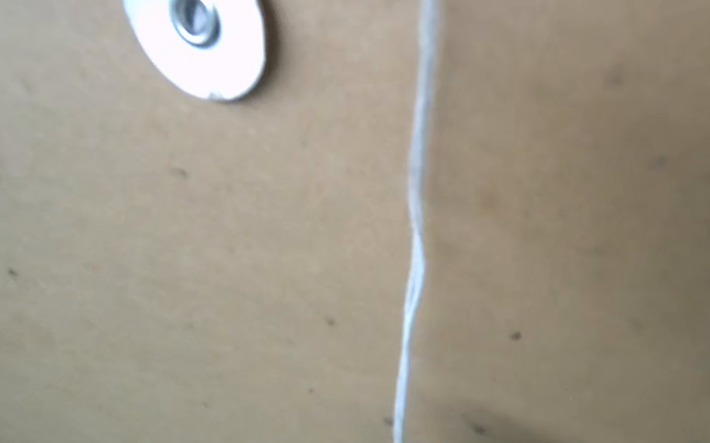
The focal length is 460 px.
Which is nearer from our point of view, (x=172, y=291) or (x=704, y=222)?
(x=704, y=222)

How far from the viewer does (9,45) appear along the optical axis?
0.296ft

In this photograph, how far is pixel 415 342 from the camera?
0.332 feet

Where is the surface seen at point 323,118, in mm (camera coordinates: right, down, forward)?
(-5, -16, 77)

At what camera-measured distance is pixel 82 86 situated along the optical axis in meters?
0.09

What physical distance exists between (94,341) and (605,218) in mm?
140

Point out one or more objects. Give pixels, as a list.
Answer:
- string (419,156)

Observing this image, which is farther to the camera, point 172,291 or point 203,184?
point 172,291

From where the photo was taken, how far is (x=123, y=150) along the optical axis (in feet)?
0.32

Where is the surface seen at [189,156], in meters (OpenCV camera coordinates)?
(-0.031, -0.012, 0.091)

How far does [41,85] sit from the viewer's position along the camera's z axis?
0.09 meters

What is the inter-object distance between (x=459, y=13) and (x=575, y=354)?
0.215 ft

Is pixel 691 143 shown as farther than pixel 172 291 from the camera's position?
No

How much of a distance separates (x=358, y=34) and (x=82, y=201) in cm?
7.7

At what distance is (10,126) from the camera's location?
4.00 inches

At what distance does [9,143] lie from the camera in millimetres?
105

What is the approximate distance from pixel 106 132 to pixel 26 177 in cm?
2.8

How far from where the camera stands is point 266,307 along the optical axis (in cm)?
11.0
